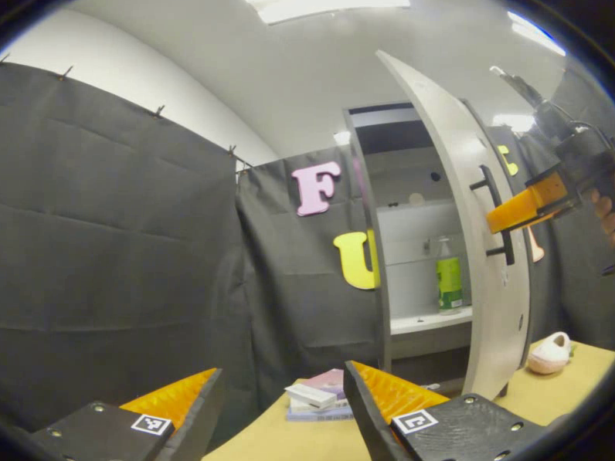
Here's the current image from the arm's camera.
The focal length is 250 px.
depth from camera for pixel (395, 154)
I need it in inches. 34.6 in.
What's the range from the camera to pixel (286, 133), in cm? 315.5 cm.
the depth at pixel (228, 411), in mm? 782 mm.
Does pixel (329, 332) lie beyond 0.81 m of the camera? Yes.
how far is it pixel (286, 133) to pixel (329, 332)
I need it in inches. 116.3 in.
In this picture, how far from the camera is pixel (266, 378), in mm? 1053 mm.
